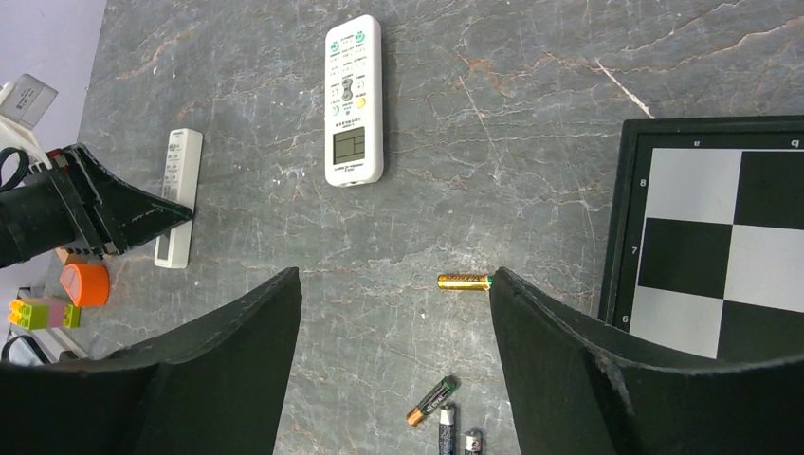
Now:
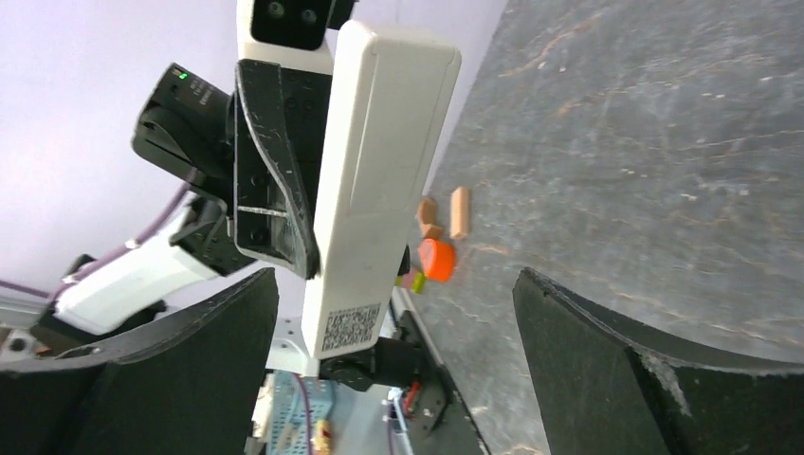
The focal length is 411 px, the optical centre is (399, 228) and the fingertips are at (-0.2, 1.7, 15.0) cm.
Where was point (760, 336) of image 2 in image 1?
[325, 270]
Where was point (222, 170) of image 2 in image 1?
out of view
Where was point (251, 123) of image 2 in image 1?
out of view
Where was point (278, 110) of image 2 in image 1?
out of view
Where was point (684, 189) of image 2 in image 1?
[273, 176]
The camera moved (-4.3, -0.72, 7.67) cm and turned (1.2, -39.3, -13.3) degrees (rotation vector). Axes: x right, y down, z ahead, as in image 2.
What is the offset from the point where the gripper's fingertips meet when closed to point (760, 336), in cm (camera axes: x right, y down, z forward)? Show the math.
Match in image 1: (325, 270)
Lens distortion: small
Corrected for the turn = (325, 270) rotated by (-1.2, 39.3, 13.3) degrees = (614, 301)
Disparity in x = 614 - 760 = -146 px
Pixels from centre = 614 - 399 = 215 px
Depth = (focal length * move right - pixels from centre * move ahead) / disparity = (411 * (-4.3) - 215 * 7.67) / (-146) = (-1767.3 - 1649.05) / (-146) = -3416.35 / (-146) = 23.4 cm
Right of the camera ≈ 20.8 cm
Down from the camera ≈ 6.2 cm
From the fingertips = (right, down, depth) - fingertips = (20.8, 6.2, 23.4) - (-0.2, 1.7, 15.0) = (21.0, 4.5, 8.4) cm
Would closing now pinch that exact spot? no
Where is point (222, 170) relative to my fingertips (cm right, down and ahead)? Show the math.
Match in image 1: out of view, so can't triangulate
Depth ≈ 29.8 cm
Right of the camera ≈ -13.0 cm
Down from the camera ≈ -4.3 cm
From the fingertips = (right, down, depth) - fingertips = (-13.0, -4.3, 29.8) - (-0.2, 1.7, 15.0) = (-12.8, -6.0, 14.8) cm
Would closing now pinch that exact spot? no
